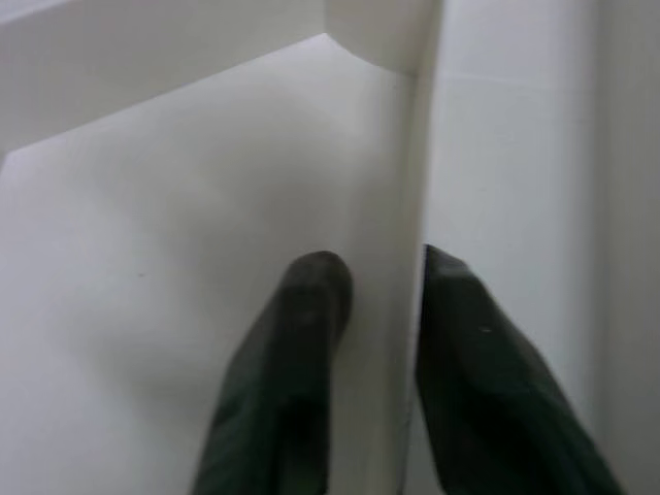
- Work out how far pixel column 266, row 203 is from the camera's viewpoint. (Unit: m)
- 0.119 m.
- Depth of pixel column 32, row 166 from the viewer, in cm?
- 13.1 cm.
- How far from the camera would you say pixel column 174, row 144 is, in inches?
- 5.0 in.
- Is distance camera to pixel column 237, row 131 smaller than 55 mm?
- Nope.
